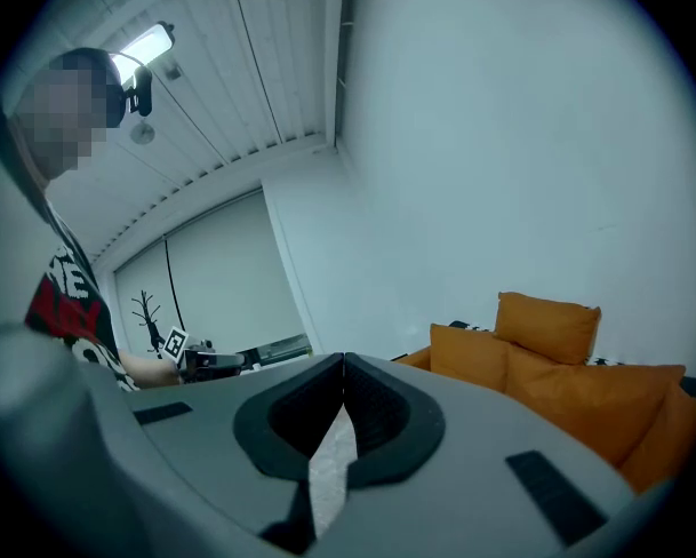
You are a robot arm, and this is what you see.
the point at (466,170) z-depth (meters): 0.6
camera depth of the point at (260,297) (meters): 1.7
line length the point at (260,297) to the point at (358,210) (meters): 1.3
